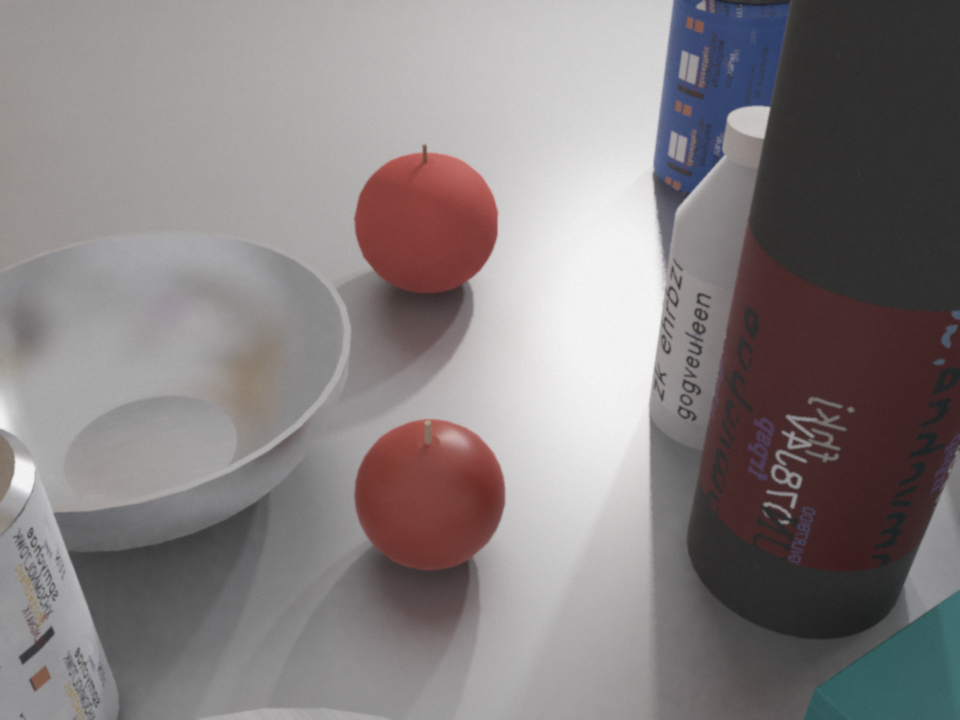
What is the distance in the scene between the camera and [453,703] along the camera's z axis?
366 mm

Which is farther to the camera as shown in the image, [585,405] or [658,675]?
[585,405]

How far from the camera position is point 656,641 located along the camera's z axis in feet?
1.273

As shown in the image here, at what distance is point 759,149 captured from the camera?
0.393 m

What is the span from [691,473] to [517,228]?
0.228 m

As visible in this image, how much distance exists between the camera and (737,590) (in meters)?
0.392

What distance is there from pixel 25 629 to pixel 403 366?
0.257m

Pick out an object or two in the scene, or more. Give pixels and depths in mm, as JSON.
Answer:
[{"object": "bowl", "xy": [166, 378], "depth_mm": 502}]

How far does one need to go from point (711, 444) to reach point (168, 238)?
0.285m

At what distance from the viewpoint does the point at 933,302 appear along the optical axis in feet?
0.957

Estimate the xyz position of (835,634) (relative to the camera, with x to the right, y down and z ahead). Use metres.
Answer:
(0.137, 0.106, 0.388)

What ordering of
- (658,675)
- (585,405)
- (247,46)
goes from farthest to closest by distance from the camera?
(247,46), (585,405), (658,675)

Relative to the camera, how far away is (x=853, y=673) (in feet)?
1.123

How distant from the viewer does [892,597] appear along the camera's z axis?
0.389m

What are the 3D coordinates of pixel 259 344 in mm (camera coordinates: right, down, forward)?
(-109, -8, 500)

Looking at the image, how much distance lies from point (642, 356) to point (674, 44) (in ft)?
0.704

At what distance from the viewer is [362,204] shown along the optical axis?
0.542m

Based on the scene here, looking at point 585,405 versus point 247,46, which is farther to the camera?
point 247,46
